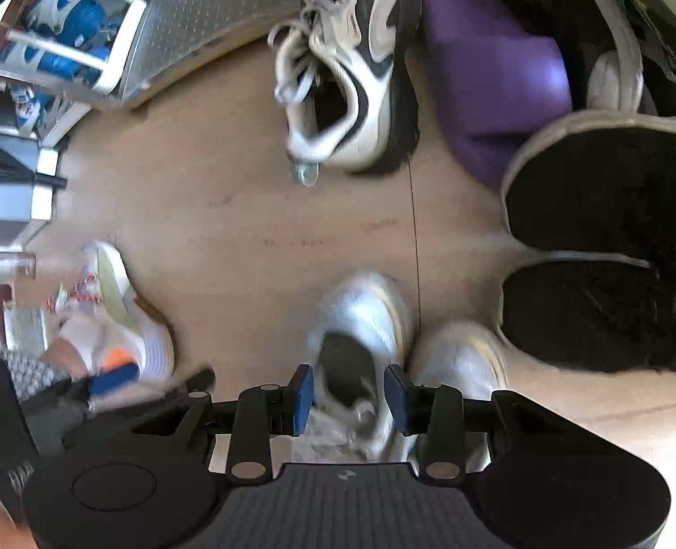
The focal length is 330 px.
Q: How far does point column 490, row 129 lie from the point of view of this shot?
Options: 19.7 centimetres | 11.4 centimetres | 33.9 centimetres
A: 19.7 centimetres
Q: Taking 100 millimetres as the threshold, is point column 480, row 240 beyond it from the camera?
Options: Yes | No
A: Yes
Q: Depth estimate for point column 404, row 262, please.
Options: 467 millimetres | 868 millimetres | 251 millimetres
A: 251 millimetres
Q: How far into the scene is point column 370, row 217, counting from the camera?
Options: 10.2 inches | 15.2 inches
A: 10.2 inches
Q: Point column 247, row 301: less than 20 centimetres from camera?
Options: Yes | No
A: No
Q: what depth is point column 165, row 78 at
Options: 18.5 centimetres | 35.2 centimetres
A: 35.2 centimetres
